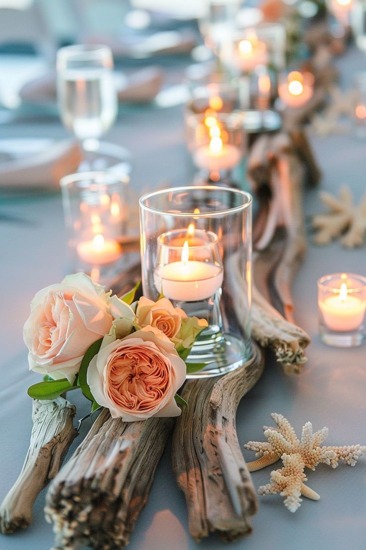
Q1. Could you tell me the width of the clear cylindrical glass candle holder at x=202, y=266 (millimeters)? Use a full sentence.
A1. Edge to edge, the clear cylindrical glass candle holder at x=202, y=266 spans 83 millimeters.

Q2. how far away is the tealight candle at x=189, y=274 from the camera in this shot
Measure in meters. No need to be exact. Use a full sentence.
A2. The z-distance from the camera to the tealight candle at x=189, y=274 is 0.77 meters.

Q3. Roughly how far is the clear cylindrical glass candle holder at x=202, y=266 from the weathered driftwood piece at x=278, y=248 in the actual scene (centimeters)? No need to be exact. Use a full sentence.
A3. Going straight from the clear cylindrical glass candle holder at x=202, y=266 to the weathered driftwood piece at x=278, y=248 covers 22 centimeters.

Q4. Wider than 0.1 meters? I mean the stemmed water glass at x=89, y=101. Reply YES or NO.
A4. NO

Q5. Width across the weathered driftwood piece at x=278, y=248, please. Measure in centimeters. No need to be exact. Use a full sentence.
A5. The weathered driftwood piece at x=278, y=248 measures 7 centimeters across.

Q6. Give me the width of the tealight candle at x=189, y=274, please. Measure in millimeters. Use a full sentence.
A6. The tealight candle at x=189, y=274 has a width of 52 millimeters.

